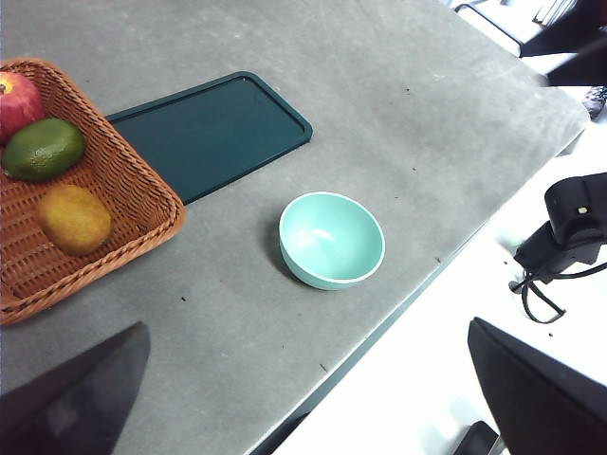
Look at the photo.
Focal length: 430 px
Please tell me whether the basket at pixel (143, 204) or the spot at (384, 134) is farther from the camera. the spot at (384, 134)
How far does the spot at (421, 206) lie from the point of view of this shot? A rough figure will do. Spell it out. twenty-four inches
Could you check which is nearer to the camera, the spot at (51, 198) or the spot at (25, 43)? the spot at (51, 198)
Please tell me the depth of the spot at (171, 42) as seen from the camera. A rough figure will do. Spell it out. twenty-seven inches
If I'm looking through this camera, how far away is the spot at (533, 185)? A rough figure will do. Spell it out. twenty-eight inches
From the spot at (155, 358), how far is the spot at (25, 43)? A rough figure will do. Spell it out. twenty inches
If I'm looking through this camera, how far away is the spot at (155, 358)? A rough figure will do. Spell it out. sixteen inches
